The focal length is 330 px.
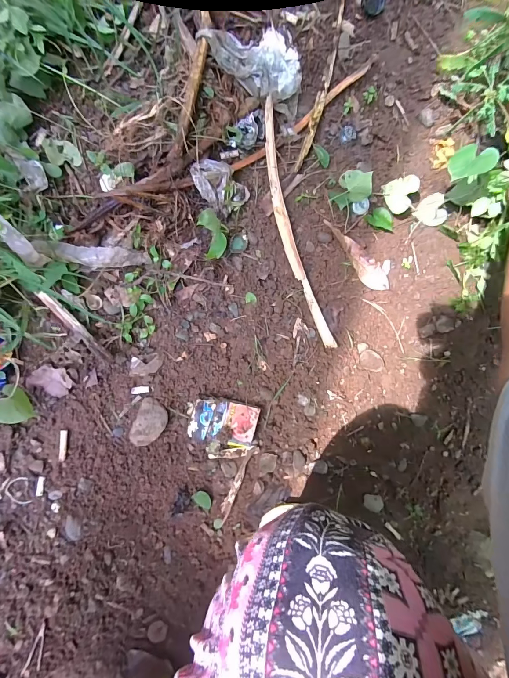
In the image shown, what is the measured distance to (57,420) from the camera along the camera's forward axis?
445mm

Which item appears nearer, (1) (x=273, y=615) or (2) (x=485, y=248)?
(1) (x=273, y=615)

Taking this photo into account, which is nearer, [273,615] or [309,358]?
[273,615]

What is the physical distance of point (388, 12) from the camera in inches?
17.96

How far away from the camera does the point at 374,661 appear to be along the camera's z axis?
135 mm

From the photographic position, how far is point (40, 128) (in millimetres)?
411

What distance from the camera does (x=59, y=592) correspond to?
17.53 inches

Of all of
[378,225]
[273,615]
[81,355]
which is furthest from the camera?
[378,225]

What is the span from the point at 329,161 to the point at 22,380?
513 millimetres

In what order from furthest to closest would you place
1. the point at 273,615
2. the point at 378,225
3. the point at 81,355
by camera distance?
the point at 378,225 > the point at 81,355 > the point at 273,615

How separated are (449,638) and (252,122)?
20.27 inches

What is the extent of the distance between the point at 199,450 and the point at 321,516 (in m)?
0.30

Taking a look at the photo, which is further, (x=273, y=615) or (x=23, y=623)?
(x=23, y=623)

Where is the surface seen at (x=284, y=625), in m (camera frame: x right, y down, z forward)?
(0.013, 0.128, 0.147)

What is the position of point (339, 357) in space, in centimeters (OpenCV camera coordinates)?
(12.5, 2.7, 48.7)

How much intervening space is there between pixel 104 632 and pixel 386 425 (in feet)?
1.63

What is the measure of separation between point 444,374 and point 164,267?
441 millimetres

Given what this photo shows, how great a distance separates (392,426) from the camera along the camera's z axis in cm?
50.0

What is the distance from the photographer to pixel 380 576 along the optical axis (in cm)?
16.7

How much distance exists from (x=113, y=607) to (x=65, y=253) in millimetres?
483

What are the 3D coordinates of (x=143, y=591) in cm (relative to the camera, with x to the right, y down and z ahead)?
(-15.6, 35.6, 46.4)

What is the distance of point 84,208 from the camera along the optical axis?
43.4cm

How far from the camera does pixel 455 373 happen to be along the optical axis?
50.4 centimetres
